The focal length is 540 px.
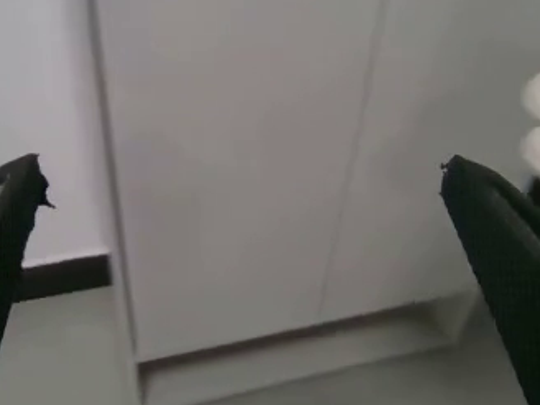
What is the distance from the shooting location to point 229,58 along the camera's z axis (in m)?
0.403

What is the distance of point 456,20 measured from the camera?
0.469 m

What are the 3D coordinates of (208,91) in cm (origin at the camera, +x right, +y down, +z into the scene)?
(-5.0, -8.7, 41.3)

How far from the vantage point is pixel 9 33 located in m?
0.555

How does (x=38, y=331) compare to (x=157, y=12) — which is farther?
(x=38, y=331)

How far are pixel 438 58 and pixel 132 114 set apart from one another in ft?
0.892

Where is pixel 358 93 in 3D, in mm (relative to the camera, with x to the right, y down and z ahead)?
(73, -95, 476)

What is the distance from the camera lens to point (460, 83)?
51.5 cm

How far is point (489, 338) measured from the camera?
0.828 m

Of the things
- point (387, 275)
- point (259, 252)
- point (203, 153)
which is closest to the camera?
point (203, 153)

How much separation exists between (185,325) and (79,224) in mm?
263

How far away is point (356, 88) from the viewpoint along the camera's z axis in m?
0.472

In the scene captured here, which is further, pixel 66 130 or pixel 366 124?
pixel 66 130

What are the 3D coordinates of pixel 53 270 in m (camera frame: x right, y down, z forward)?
(-0.325, 0.102, 0.770)

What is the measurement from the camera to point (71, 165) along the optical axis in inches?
27.01

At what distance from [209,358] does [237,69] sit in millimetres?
445

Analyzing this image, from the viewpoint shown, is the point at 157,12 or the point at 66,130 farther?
the point at 66,130

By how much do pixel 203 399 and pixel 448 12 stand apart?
532 mm

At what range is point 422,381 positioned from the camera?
0.766 metres

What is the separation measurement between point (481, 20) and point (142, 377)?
55.6cm

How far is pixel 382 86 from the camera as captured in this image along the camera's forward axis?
48.2 cm

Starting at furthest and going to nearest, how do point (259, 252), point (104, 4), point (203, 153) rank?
point (259, 252) → point (203, 153) → point (104, 4)

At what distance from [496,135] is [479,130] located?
0.026m
